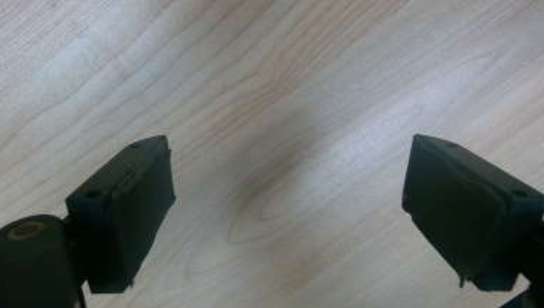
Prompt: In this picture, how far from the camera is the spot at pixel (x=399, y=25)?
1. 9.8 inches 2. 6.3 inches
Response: 2. 6.3 inches

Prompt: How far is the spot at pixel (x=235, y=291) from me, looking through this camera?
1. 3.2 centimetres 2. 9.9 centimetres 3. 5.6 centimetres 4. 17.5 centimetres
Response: 4. 17.5 centimetres

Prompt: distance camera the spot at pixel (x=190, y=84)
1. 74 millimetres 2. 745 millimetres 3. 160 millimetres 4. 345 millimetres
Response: 3. 160 millimetres

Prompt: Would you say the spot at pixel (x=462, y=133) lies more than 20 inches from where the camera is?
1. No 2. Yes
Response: 1. No

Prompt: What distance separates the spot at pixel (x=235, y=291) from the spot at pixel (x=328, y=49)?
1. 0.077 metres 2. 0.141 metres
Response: 2. 0.141 metres

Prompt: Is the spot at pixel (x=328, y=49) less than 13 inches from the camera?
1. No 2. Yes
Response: 2. Yes

